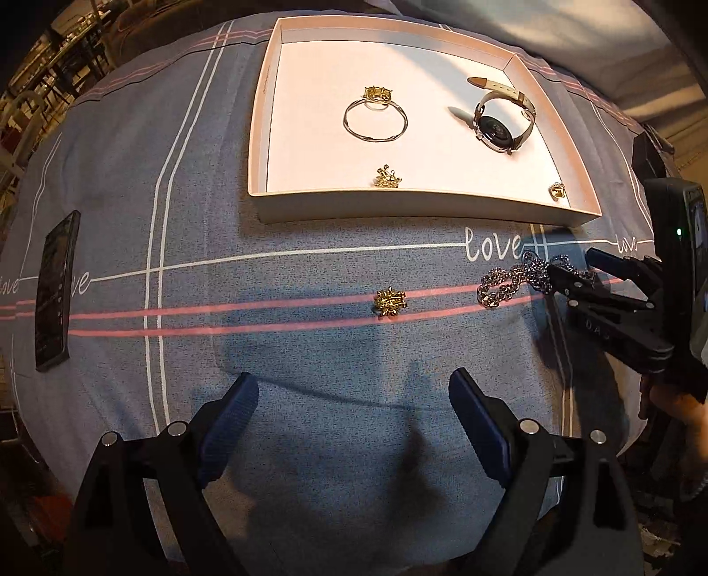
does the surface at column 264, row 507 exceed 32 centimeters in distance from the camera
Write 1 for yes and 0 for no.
0
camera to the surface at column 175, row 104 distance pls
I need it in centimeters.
Around 17.4 centimeters.
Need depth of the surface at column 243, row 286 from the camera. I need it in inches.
Around 6.2 inches.
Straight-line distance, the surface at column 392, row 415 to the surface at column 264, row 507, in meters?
Around 0.107 meters.
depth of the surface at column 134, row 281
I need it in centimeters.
Around 15.0 centimeters.
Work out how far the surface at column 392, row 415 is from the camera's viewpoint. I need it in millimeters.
Around 151 millimeters.
